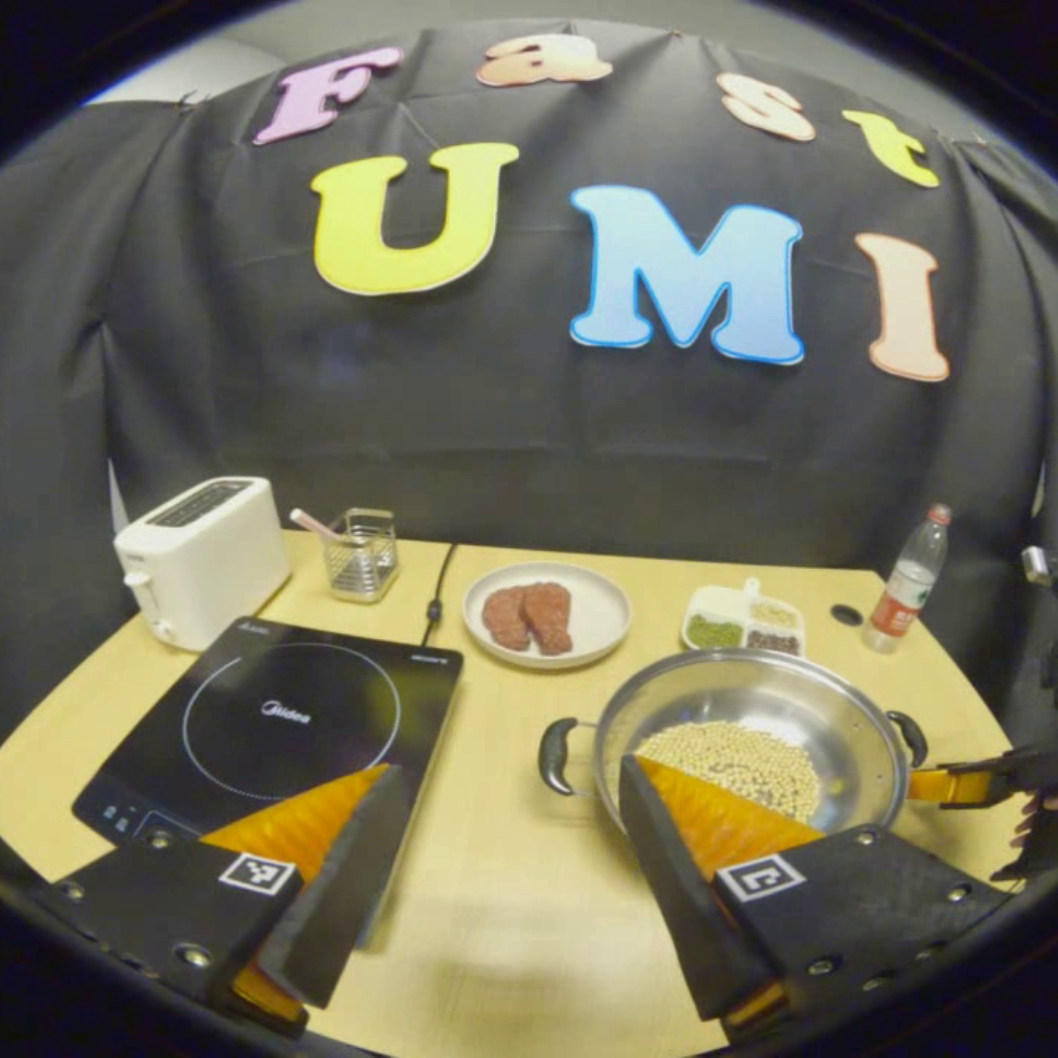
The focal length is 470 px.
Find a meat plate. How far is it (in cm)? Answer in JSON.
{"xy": [601, 607], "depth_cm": 59.7}
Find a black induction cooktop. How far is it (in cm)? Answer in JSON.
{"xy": [301, 703], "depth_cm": 36.8}
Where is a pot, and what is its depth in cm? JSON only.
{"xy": [758, 688], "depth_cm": 39.2}
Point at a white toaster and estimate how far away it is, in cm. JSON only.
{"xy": [203, 548], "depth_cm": 45.7}
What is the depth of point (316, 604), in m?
0.60
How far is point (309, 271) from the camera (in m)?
0.59
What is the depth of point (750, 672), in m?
0.39
